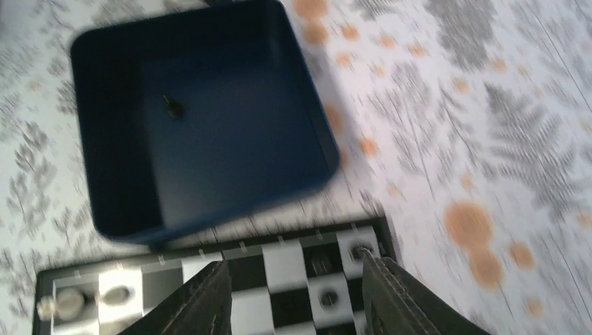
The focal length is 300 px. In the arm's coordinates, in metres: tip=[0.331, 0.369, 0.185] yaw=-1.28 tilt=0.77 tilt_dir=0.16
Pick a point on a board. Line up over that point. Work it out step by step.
Board: pixel (294, 269)
Spot straight below the gripper: (281, 272)
Offset right in the picture ≈ 0.010 m
Offset up in the picture ≈ 0.002 m
Picture right, in the arm's axes = (cos(yaw), sin(yaw)) = (cos(-1.28), sin(-1.28)) = (0.287, -0.958)
Picture up, in the arm's axes = (-sin(yaw), cos(yaw)) = (0.958, 0.287)
Move = offset right × picture right + offset up × picture up = 0.010 × (0.287, -0.958) + 0.002 × (0.958, 0.287) = (0.005, -0.009) m
Goal = tip + move = (0.331, 0.369) + (0.005, -0.009) = (0.336, 0.360) m
Length of the move = √(0.005² + (-0.009)²) = 0.010 m
Already lined up (within 0.02 m)? 0.010 < 0.02, so yes
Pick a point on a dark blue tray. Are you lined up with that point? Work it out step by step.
Dark blue tray: pixel (190, 170)
Spot straight below the gripper: (281, 272)
Offset right in the picture ≈ -0.085 m
Offset up in the picture ≈ 0.088 m
Picture right, in the arm's axes = (cos(yaw), sin(yaw)) = (cos(-1.28), sin(-1.28)) = (0.287, -0.958)
Picture up, in the arm's axes = (-sin(yaw), cos(yaw)) = (0.958, 0.287)
Move = offset right × picture right + offset up × picture up = -0.085 × (0.287, -0.958) + 0.088 × (0.958, 0.287) = (0.060, 0.107) m
Goal = tip + move = (0.331, 0.369) + (0.060, 0.107) = (0.391, 0.476) m
Length of the move = √(0.060² + 0.107²) = 0.123 m
Lined up (within 0.02 m)? 0.123 ≥ 0.02, so no
